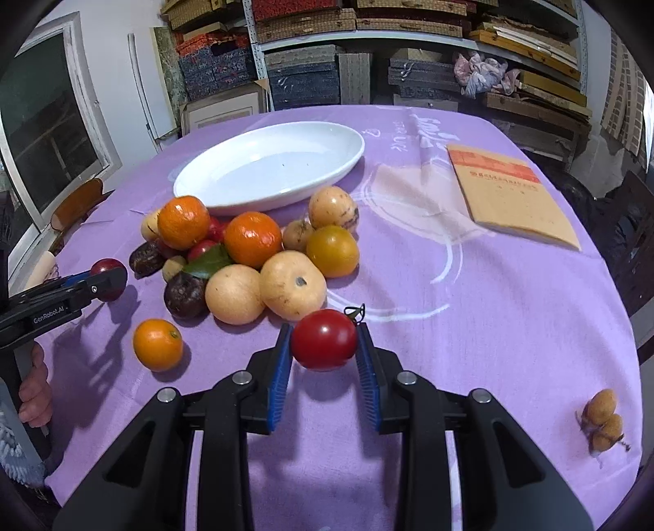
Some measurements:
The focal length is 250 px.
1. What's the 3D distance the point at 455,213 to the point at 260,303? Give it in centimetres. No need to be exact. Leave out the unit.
20
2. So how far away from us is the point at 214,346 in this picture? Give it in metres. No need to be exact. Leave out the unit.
0.16
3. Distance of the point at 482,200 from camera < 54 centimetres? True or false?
True.
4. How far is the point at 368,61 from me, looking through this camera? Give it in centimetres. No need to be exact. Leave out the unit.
95
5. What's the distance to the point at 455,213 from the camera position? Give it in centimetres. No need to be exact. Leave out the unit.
22
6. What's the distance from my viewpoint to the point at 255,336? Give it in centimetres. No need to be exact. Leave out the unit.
16
